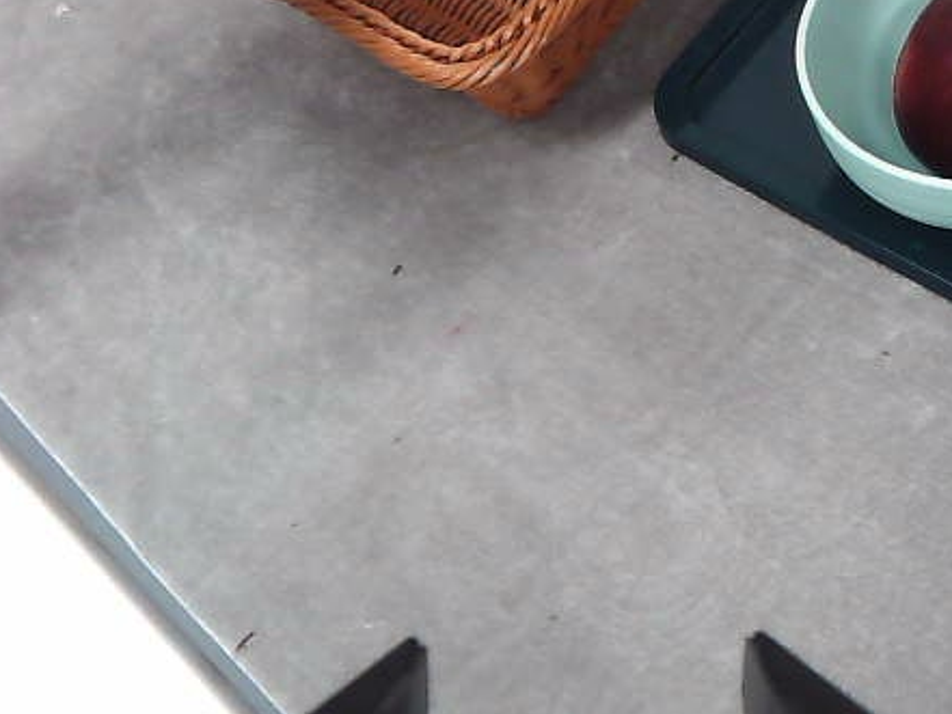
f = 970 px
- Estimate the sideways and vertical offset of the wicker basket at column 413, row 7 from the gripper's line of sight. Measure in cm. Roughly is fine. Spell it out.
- eight centimetres left and nine centimetres up
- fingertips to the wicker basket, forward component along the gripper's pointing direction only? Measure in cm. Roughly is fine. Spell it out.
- thirty-nine centimetres
